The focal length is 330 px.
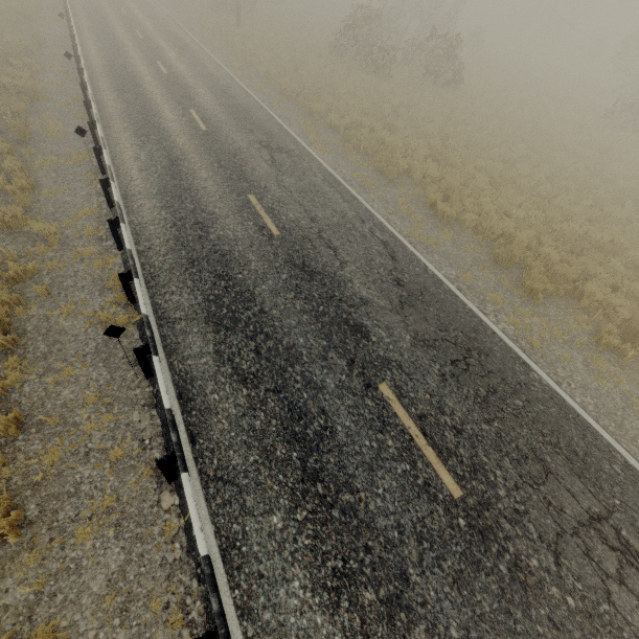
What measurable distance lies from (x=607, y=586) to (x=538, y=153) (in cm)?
1835

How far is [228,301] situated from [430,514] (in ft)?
18.3

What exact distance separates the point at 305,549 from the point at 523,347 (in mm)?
6612

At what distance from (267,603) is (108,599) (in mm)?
1999

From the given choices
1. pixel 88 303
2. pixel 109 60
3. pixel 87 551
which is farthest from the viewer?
pixel 109 60

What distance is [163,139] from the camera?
1242cm

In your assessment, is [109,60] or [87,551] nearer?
[87,551]

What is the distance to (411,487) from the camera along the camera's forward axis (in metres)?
5.27

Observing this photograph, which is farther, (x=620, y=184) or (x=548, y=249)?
(x=620, y=184)

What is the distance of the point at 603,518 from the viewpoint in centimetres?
537

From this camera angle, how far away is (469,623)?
167 inches

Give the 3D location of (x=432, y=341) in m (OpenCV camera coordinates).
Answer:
(2.52, 0.50, 7.46)

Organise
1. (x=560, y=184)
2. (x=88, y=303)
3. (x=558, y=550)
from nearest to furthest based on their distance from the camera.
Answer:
(x=558, y=550), (x=88, y=303), (x=560, y=184)

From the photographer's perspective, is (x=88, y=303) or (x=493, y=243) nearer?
(x=88, y=303)

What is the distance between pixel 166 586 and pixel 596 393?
8909 mm

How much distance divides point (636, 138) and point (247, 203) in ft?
87.8

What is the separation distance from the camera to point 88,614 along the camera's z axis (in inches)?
160

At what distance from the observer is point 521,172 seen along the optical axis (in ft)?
48.2

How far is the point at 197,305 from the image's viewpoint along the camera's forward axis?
24.0ft

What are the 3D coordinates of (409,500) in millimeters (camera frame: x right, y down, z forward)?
(1396, 2811, 5143)

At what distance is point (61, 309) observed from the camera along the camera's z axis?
707 cm

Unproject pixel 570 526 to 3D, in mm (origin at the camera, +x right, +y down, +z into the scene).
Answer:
(3944, 3258, 5191)

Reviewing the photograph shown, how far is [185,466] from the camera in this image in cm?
443
